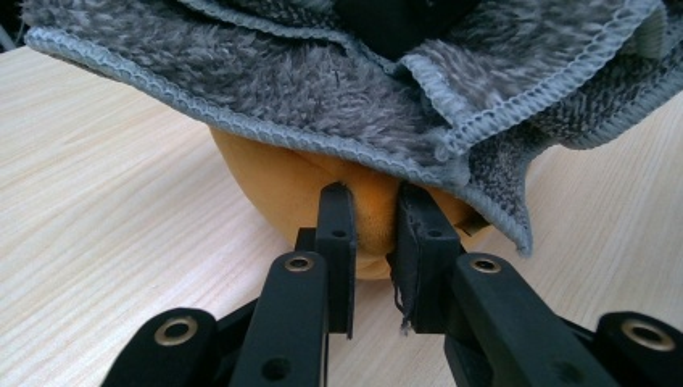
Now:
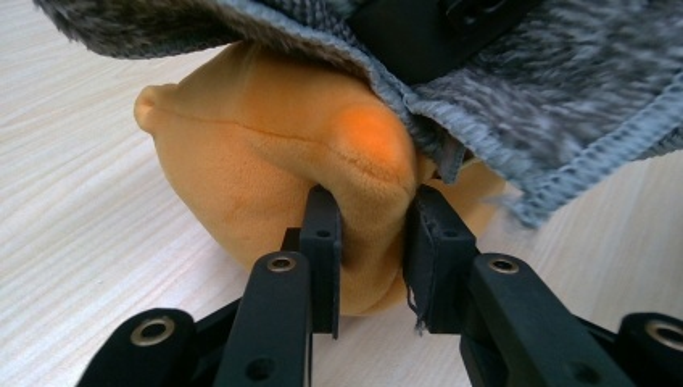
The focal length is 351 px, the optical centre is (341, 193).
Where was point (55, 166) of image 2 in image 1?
[111, 178]
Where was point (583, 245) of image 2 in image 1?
[662, 245]
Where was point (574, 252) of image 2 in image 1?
[651, 252]
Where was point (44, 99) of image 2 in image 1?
[101, 117]
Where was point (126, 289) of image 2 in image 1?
[179, 293]
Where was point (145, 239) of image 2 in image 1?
[197, 244]
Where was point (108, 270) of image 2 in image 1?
[162, 274]
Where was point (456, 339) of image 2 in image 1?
hidden
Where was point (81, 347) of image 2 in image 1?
hidden
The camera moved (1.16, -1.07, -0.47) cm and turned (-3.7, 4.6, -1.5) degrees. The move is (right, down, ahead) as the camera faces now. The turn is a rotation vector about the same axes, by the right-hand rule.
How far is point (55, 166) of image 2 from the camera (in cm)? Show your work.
In image 1: (111, 178)
Lens distortion: small
Corrected for the turn = (111, 178) rotated by (3.7, -4.6, 1.5) degrees = (68, 147)
Disparity in y = 147 - 166 = -19 px
Pixels from centre = 147 - 193 = -46 px
Depth = (focal length × move down - pixels from centre × move ahead) / disparity = (351 × (-1.07) - (-46) × (-0.47)) / (-19) = (-375.57 - 21.62) / (-19) = -397.19 / (-19) = 20.9 cm
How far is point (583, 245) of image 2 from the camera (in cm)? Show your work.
In image 1: (662, 245)
Lens distortion: small
Corrected for the turn = (662, 245) rotated by (3.7, -4.6, 1.5) degrees = (610, 227)
Disparity in x = 610 - 583 = 27 px
Pixels from centre = 610 - 341 = 269 px
Depth = (focal length × move right - pixels from centre × move ahead) / disparity = (351 × 1.16 - 269 × (-0.47)) / 27 = (407.16 - (-126.43)) / 27 = 533.59 / 27 = 19.8 cm
